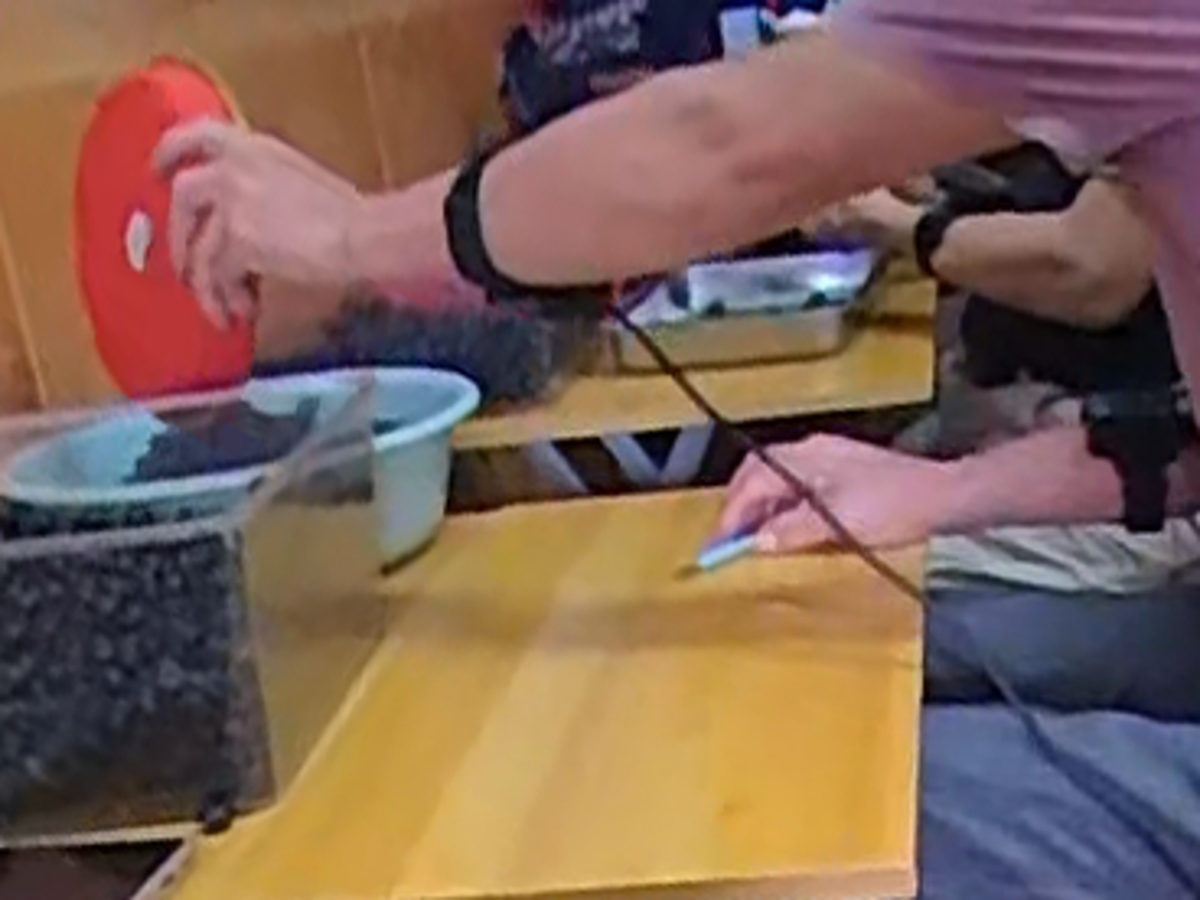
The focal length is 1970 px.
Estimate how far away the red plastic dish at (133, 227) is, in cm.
109.4
